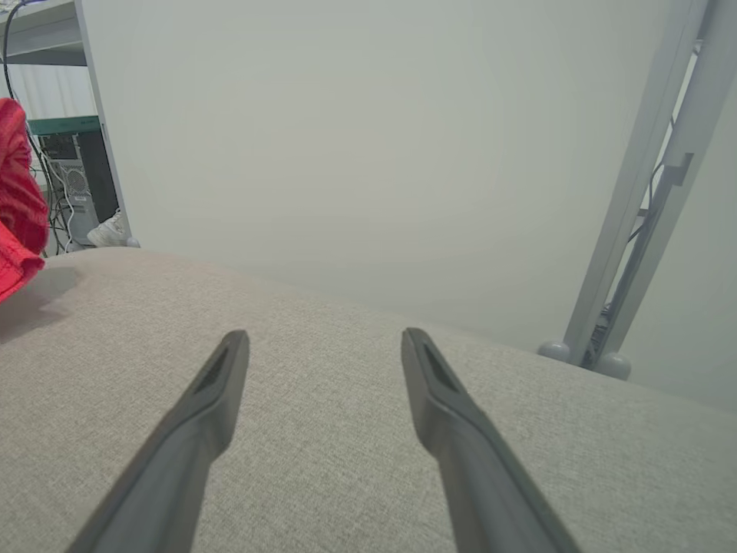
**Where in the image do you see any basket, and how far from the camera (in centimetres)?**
Basket not found.

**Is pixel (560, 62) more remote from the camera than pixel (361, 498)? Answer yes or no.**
Yes.

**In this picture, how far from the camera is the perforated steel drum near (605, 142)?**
No perforated steel drum in view.

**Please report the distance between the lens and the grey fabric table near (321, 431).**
~19.4cm.

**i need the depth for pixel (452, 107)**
~52.2cm.

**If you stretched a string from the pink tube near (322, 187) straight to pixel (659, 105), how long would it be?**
Not in view.

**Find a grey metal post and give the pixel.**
(650, 178)

